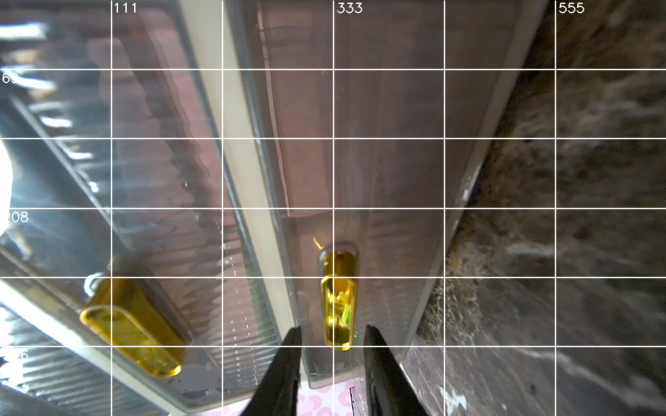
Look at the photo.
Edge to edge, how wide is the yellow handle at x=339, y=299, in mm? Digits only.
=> 12
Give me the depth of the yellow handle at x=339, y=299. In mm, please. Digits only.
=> 82
